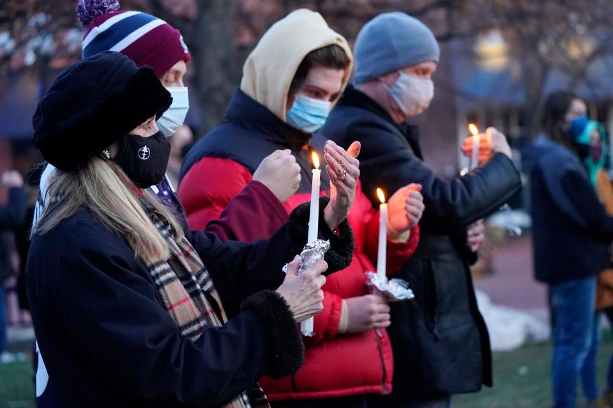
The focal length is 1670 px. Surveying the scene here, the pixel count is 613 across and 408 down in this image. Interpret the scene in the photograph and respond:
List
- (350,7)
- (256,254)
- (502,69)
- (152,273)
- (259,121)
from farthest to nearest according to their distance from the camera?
(502,69) → (350,7) → (259,121) → (256,254) → (152,273)

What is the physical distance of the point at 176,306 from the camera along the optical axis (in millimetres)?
4270

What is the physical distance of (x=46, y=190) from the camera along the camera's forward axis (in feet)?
14.6

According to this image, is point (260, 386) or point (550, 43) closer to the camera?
point (260, 386)

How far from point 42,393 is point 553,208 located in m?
7.68

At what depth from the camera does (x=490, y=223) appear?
39.8m

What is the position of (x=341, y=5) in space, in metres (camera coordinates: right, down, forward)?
(0.40, -2.29, 19.25)

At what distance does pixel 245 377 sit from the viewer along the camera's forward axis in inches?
164

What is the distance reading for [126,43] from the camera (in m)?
5.58

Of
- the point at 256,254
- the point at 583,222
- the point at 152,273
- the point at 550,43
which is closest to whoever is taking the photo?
the point at 152,273

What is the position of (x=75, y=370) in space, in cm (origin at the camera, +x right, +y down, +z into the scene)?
(-56, 40, 406)

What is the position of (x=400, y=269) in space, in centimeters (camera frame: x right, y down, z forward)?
(40, 28, 708)

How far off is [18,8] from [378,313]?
9746mm

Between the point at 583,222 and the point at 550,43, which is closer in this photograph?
the point at 583,222

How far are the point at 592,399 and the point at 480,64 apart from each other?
35.0 m

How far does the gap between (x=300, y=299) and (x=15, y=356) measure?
14.9 meters

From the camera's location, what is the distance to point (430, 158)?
48719 mm

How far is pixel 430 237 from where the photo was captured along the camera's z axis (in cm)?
716

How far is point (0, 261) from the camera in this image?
62.4 ft

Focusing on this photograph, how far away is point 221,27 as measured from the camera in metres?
16.5

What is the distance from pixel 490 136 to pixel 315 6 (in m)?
10.9

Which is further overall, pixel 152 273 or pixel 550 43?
pixel 550 43

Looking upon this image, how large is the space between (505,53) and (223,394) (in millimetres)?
34325
